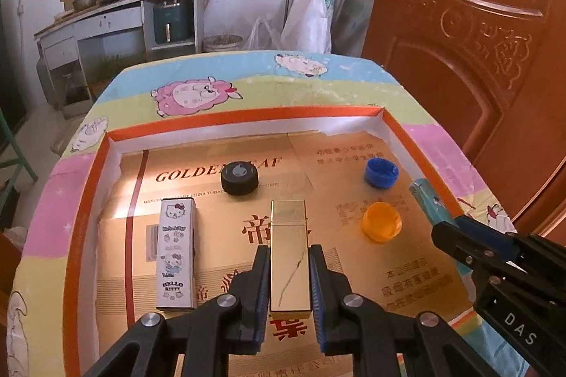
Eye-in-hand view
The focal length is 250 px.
| the black cap est. width | 28 mm |
| the gold lighter width, estimated | 17 mm |
| the black cap/the Hello Kitty box closer to camera | the Hello Kitty box |
